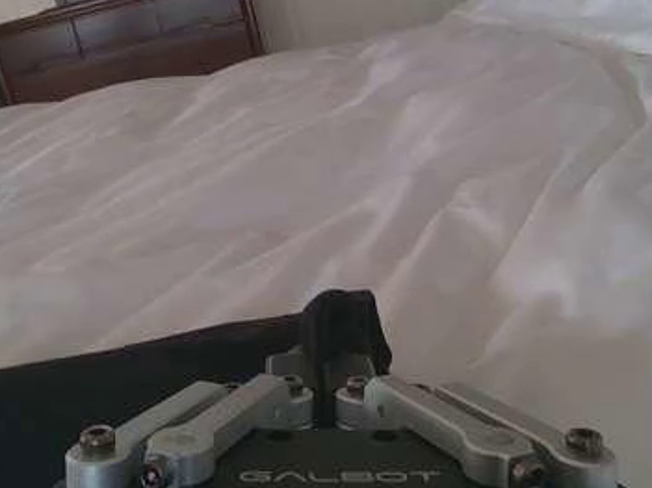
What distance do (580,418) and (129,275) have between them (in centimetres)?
29.2

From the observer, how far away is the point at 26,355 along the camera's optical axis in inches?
15.10

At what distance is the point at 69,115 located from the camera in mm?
1212

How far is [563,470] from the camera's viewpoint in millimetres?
133

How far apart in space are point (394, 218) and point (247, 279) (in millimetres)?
104

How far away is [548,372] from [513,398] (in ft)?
0.06

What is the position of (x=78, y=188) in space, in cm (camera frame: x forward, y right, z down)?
(68.4, -23.8, -5.4)

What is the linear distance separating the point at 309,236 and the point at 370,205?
0.05 m

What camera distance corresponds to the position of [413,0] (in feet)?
11.38

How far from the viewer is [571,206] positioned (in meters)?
0.38

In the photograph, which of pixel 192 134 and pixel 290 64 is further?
pixel 290 64

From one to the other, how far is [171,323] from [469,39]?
0.73 metres

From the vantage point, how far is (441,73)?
32.40 inches

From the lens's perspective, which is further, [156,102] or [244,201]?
[156,102]

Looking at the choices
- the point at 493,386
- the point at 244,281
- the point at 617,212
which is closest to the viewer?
the point at 493,386

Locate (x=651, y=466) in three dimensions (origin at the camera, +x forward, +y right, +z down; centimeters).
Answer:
(22.8, 9.7, 6.6)

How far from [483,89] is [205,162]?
271mm

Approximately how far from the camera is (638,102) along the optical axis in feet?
1.91

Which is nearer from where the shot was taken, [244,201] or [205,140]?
[244,201]

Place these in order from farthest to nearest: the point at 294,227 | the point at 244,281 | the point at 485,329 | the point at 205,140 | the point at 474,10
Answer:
the point at 474,10 > the point at 205,140 > the point at 294,227 > the point at 244,281 > the point at 485,329

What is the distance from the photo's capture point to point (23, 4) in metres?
3.36

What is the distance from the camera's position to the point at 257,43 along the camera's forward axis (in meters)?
3.04

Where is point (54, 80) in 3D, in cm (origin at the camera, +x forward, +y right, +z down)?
(302.0, -116.7, -70.4)
